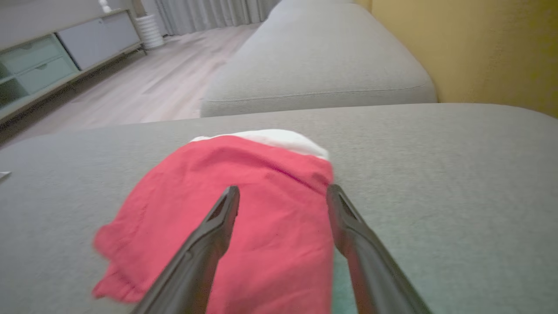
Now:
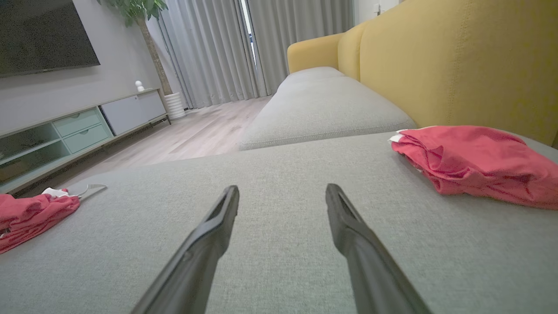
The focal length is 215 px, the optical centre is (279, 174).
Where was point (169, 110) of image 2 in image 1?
[144, 37]
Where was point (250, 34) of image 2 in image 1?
out of view
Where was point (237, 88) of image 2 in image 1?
[225, 11]
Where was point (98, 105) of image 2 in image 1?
[54, 32]
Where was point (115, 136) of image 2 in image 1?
[81, 71]
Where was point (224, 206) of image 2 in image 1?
on the gripper
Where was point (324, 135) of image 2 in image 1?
[311, 97]
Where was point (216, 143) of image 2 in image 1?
[195, 84]
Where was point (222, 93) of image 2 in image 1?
[206, 17]
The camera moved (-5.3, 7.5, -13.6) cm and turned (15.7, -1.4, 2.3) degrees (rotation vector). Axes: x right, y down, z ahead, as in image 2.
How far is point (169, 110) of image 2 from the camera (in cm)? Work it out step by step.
Match in image 1: (144, 37)
Lens distortion: small
Without the rotation = (144, 37) rotated by (-15.7, 1.4, -2.3) degrees = (163, 115)
Disparity in x = 163 - 169 = -6 px, too small to triangulate
Depth ≈ 313.0 cm
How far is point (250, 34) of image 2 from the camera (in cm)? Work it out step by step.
Match in image 1: out of view, so can't triangulate
Depth ≈ 333.1 cm
